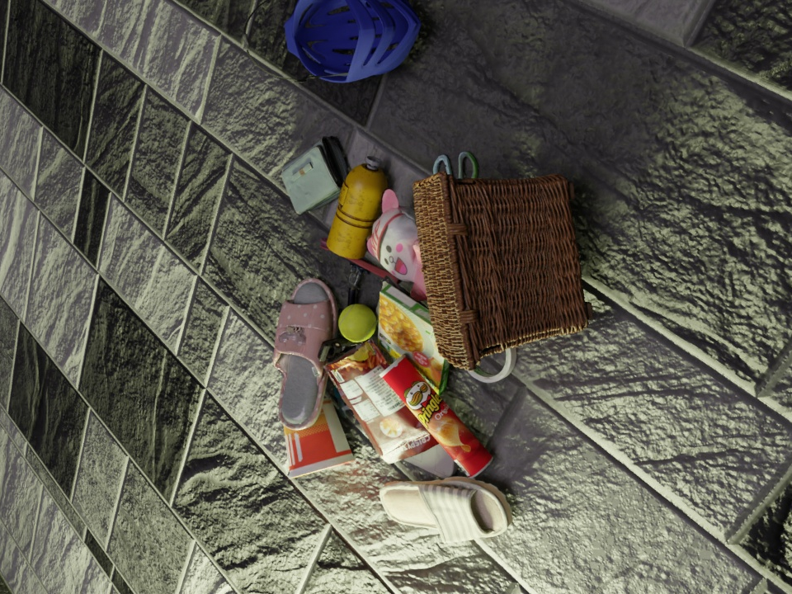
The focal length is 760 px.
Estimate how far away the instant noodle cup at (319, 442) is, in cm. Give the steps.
Edges: (326, 397), (352, 461)
Real size ≈ 12.7 cm
Size in pixels = √((352 − 326)² + (461 − 397)²) = 69 px
Distance = focal length × real size ÷ size in pixels = 760 × 12.7 ÷ 69 = 139.9 cm
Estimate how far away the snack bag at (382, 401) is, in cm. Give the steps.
Edges: (350, 353), (413, 456)
Real size ≈ 20.0 cm
Size in pixels = √((413 − 350)² + (456 − 353)²) = 121 px
Distance = focal length × real size ÷ size in pixels = 760 × 20.0 ÷ 121 = 125.6 cm
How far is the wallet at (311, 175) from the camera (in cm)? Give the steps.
Edges: (284, 188), (347, 160)
Real size ≈ 12.0 cm
Size in pixels = √((347 − 284)² + (188 − 160)²) = 69 px
Distance = focal length × real size ÷ size in pixels = 760 × 12.0 ÷ 69 = 132.2 cm
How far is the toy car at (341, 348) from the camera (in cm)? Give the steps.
Edges: (319, 359), (362, 342)
Real size ≈ 8.0 cm
Size in pixels = √((362 − 319)² + (359 − 342)²) = 46 px
Distance = focal length × real size ÷ size in pixels = 760 × 8.0 ÷ 46 = 132.2 cm
